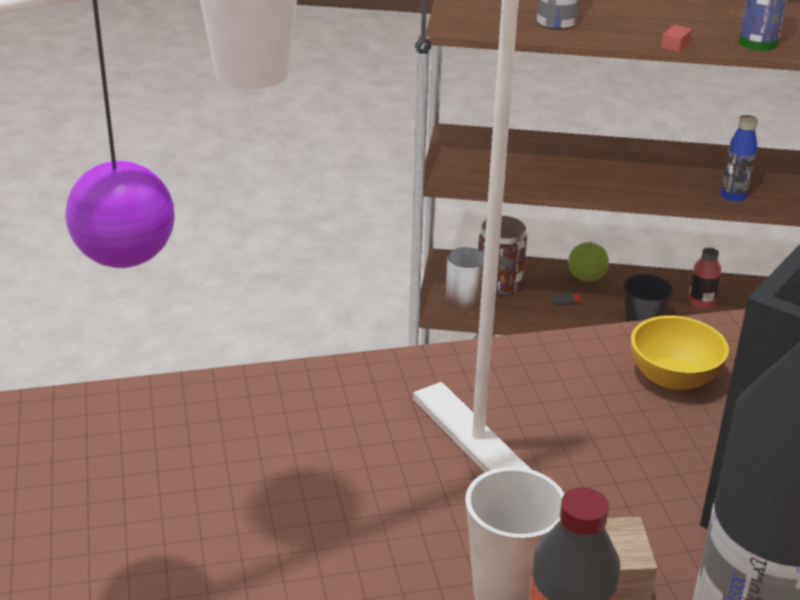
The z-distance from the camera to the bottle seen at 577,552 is 797 millimeters.
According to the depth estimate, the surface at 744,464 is 753 millimeters from the camera.
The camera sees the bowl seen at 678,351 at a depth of 1194 millimeters.
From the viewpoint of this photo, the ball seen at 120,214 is 754 millimeters away.
